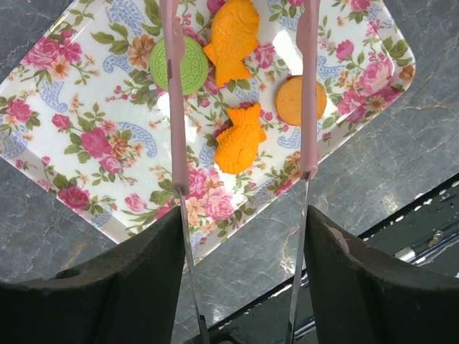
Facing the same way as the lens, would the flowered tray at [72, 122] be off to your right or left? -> Left
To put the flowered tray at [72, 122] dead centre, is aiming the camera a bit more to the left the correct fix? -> Yes
